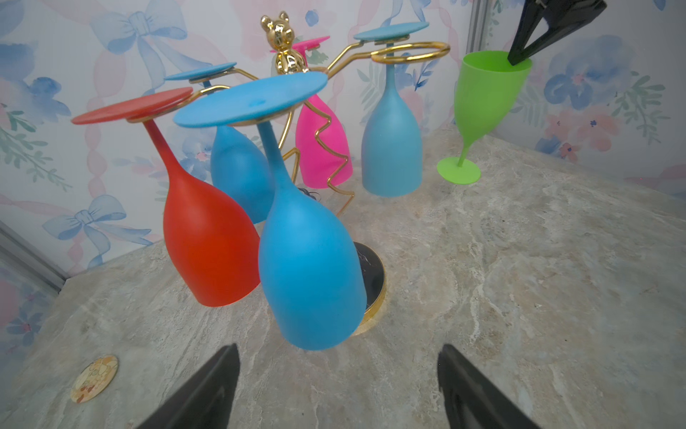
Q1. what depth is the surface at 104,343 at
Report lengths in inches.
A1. About 15.6in.

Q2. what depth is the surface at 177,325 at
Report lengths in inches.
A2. About 15.7in.

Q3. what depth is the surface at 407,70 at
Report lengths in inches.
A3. About 26.7in.

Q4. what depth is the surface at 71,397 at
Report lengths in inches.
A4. About 13.3in.

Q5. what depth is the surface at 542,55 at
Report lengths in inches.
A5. About 23.2in.

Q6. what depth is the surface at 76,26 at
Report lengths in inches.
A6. About 15.7in.

